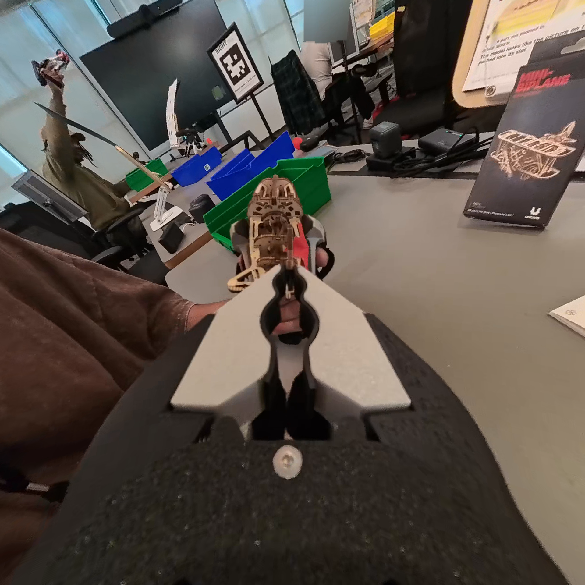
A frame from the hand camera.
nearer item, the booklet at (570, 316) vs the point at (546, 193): booklet at (570, 316)
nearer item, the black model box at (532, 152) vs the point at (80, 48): black model box at (532, 152)
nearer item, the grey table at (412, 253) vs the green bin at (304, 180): grey table
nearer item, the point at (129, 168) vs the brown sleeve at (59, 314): brown sleeve at (59, 314)
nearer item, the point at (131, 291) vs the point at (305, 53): point at (131, 291)
